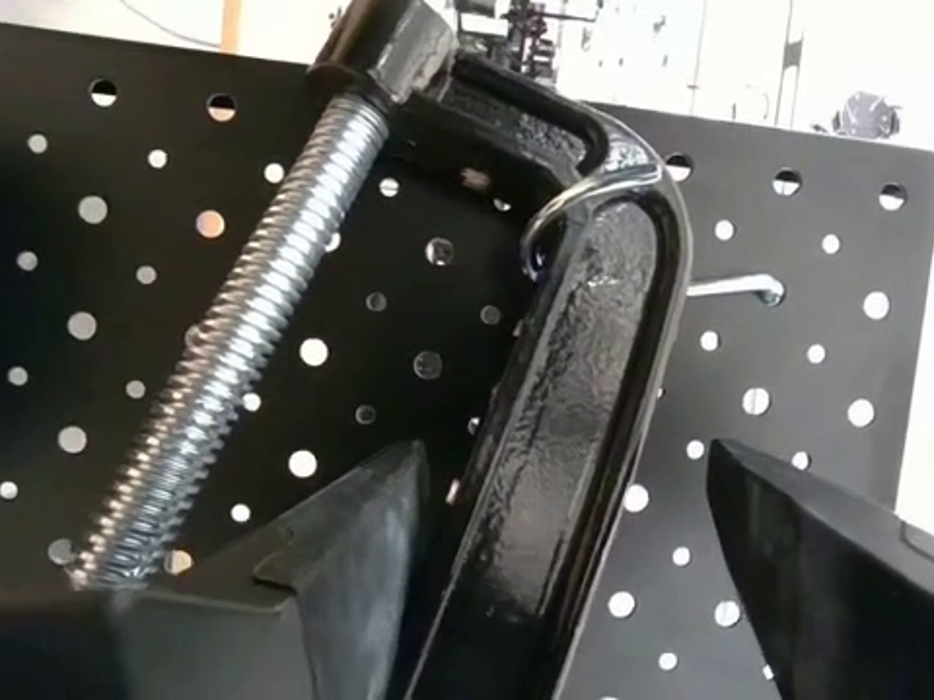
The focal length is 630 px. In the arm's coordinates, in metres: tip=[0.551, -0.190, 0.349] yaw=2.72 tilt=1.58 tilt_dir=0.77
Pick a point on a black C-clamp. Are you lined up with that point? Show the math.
Black C-clamp: at (590, 370)
Spot straight below the gripper: (567, 460)
Offset right in the image ≈ 0.011 m
Offset up in the image ≈ -0.010 m (measured in the arm's xy plane; from this camera angle, the point appears above the landing spot)
Image right, in the arm's axes = (cos(yaw), sin(yaw)) = (cos(2.72), sin(2.72)) = (-0.912, 0.409)
Image up, in the arm's axes = (-sin(yaw), cos(yaw)) = (-0.409, -0.912)
Move = offset right · image right + offset up · image up = 0.011 · (-0.912, 0.409) + (-0.010) · (-0.409, -0.912) = (-0.006, 0.014) m
Goal = tip + move = (0.551, -0.190) + (-0.006, 0.014) = (0.545, -0.176) m
Distance to move = √((-0.006)² + 0.014²) = 0.015 m
Lined up (within 0.02 m)? 0.015 < 0.02, so yes
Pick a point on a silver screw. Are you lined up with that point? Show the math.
Silver screw: at (230, 370)
Spot straight below the gripper: (567, 460)
Offset right in the image ≈ 0.018 m (measured in the arm's xy plane; from this camera angle, the point appears left of the landing spot)
Offset up in the image ≈ -0.002 m
Image right, in the arm's axes = (cos(yaw), sin(yaw)) = (cos(2.72), sin(2.72)) = (-0.912, 0.409)
Image up, in the arm's axes = (-sin(yaw), cos(yaw)) = (-0.409, -0.912)
Move = offset right · image right + offset up · image up = 0.018 · (-0.912, 0.409) + (-0.002) · (-0.409, -0.912) = (-0.016, 0.009) m
Goal = tip + move = (0.551, -0.190) + (-0.016, 0.009) = (0.535, -0.181) m
Distance to move = √((-0.016)² + 0.009²) = 0.018 m
Lined up (within 0.02 m)? 0.018 < 0.02, so yes
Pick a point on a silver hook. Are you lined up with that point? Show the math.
Silver hook: at (563, 201)
Spot straight below the gripper: (567, 460)
Offset right in the image ≈ 0.031 m
Offset up in the image ≈ -0.034 m (measured in the arm's xy plane; from this camera angle, the point appears above the landing spot)
Image right, in the arm's axes = (cos(yaw), sin(yaw)) = (cos(2.72), sin(2.72)) = (-0.912, 0.409)
Image up, in the arm's axes = (-sin(yaw), cos(yaw)) = (-0.409, -0.912)
Move = offset right · image right + offset up · image up = 0.031 · (-0.912, 0.409) + (-0.034) · (-0.409, -0.912) = (-0.014, 0.044) m
Goal = tip + move = (0.551, -0.190) + (-0.014, 0.044) = (0.537, -0.146) m
Distance to move = √((-0.014)² + 0.044²) = 0.046 m
Lined up (within 0.02 m)? 0.046 ≥ 0.02, so no
